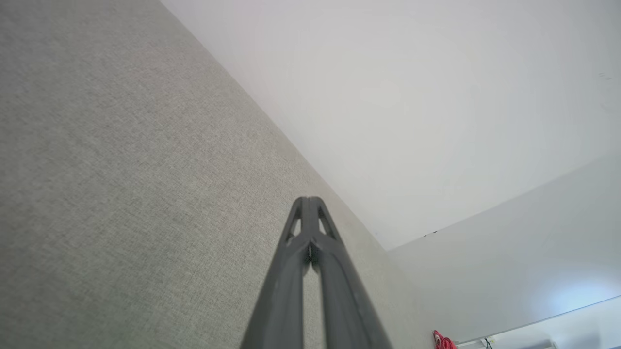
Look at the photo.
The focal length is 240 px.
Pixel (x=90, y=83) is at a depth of 7.5 in.
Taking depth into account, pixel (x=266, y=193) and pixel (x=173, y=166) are 4.3 in apart.
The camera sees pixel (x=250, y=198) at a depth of 10.3 in.
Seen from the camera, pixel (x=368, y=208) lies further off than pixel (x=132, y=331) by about 25.8 in.
